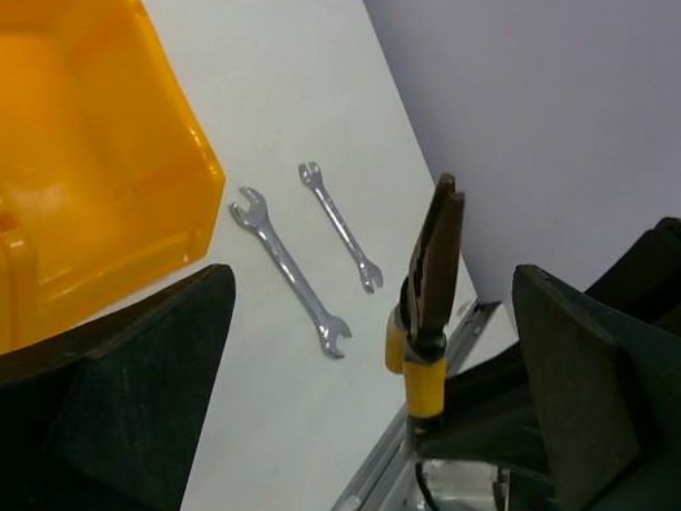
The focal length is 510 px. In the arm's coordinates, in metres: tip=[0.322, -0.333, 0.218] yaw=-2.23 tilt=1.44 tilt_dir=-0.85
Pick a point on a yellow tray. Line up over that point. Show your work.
Yellow tray: at (97, 177)
Spot straight below the gripper: (51, 360)
Gap right in the picture ≈ -0.004 m
Gap up in the picture ≈ 0.110 m
Picture right, in the arm's axes = (cos(yaw), sin(yaw)) = (cos(-2.23), sin(-2.23)) = (-0.612, -0.790)
Picture up, in the arm's axes = (-sin(yaw), cos(yaw)) = (0.790, -0.612)
Move = gap right * picture right + gap up * picture up = -0.004 * (-0.612, -0.790) + 0.110 * (0.790, -0.612) = (0.089, -0.064) m
New position = tip + move = (0.322, -0.333) + (0.089, -0.064) = (0.411, -0.397) m
Distance to move = sqrt(0.089^2 + (-0.064)^2) = 0.110 m
Lined up before moving (within 0.02 m)? 0.110 >= 0.02, so no
